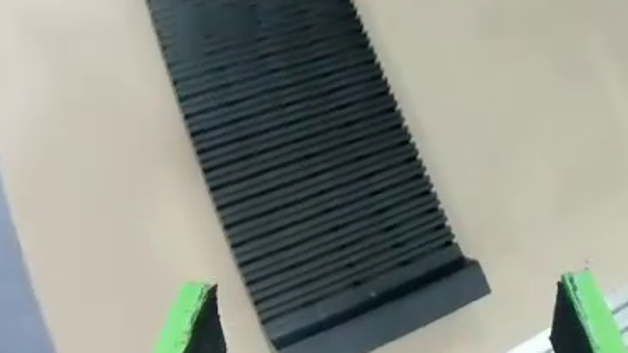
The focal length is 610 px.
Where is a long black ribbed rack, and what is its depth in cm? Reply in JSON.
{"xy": [349, 256], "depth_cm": 47.9}
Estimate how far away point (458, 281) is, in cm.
47.1
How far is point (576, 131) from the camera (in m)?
0.613
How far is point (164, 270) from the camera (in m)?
0.441
